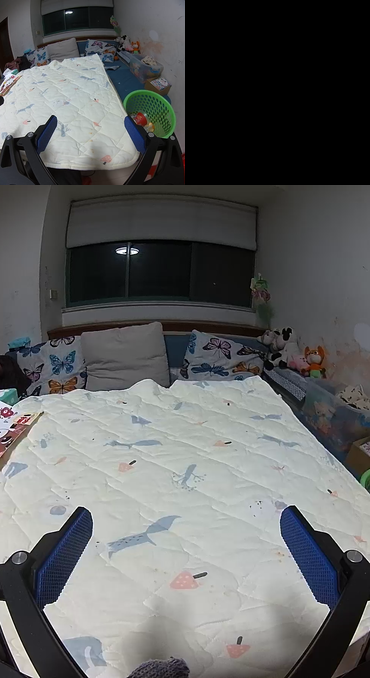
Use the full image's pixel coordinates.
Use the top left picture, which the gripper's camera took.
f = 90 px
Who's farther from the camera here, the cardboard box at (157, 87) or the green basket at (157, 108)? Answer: The cardboard box, it's more distant.
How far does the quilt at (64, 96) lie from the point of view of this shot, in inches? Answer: I'd estimate 13.2 inches.
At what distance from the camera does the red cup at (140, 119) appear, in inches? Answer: I'd estimate 13.8 inches.
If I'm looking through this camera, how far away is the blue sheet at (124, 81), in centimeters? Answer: Depth: 95.9 centimeters.
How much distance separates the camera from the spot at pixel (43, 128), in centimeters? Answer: Roughly 7.6 centimeters from the viewpoint.
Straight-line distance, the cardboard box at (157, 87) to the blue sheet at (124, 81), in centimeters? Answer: I'd say 39.6 centimeters.
